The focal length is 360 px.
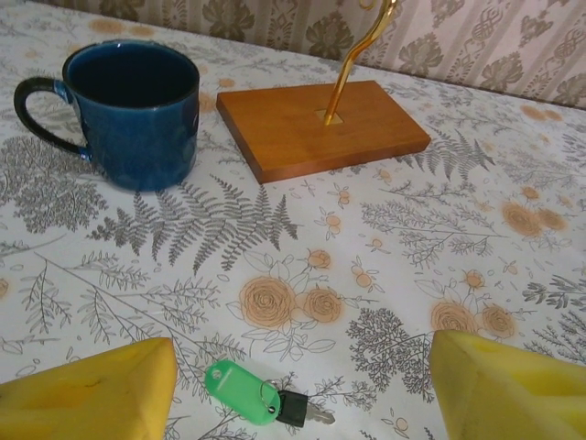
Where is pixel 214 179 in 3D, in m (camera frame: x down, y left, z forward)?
(-0.037, 0.073, 0.318)

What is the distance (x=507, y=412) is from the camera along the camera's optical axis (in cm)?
6.1

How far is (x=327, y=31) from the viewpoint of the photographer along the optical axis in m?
0.50

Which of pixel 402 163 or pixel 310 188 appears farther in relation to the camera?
pixel 402 163

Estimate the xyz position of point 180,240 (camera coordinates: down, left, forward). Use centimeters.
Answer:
(1.5, 8.8, 27.2)

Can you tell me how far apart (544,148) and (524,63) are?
15.7cm

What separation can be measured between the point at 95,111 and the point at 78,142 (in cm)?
10.7

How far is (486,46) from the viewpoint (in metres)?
0.52

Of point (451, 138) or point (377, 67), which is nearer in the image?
point (451, 138)

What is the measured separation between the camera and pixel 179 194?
299 millimetres

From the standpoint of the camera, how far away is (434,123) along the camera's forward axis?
462 millimetres

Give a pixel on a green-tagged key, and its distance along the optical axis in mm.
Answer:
(239,392), 208 mm

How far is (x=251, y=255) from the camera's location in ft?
0.91

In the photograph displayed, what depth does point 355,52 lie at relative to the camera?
1.061 ft

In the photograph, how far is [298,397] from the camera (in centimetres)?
21.6

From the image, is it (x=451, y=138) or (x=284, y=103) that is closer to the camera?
(x=284, y=103)

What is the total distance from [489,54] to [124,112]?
1.757 feet

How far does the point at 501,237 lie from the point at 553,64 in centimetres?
37.9
